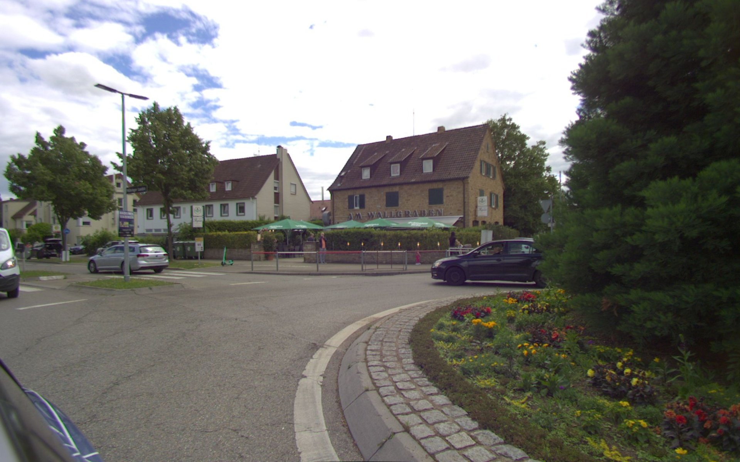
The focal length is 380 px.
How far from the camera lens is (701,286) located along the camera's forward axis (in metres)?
3.49

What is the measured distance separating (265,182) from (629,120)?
42.2 m

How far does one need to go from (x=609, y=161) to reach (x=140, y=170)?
25.6 meters

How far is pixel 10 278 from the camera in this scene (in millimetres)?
10544

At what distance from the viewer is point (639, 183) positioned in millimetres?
4066

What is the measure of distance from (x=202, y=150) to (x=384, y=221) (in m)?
14.3

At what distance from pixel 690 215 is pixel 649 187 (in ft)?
2.87

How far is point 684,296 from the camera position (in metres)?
3.31

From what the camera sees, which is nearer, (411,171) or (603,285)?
(603,285)

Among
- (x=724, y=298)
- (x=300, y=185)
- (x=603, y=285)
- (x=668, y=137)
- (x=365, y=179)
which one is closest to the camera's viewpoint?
(x=724, y=298)

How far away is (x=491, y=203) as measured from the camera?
37.8 m

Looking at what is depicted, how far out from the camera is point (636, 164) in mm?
4003

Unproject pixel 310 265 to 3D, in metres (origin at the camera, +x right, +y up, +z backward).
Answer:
(-3.15, -2.01, -22.33)

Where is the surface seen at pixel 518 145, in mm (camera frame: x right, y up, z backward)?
(19814, 10527, -49537)

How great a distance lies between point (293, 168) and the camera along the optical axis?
47.5 meters

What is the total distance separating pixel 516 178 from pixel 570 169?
49122mm

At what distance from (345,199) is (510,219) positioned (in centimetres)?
2129

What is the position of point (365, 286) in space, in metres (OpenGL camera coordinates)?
(0.03, -1.78, -12.51)

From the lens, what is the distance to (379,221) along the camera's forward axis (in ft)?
102

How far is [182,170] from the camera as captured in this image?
23.7 meters

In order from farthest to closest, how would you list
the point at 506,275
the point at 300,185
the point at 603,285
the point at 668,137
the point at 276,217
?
the point at 300,185 → the point at 276,217 → the point at 506,275 → the point at 603,285 → the point at 668,137

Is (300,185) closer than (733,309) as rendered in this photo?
No

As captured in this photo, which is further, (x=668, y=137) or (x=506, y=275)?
(x=506, y=275)
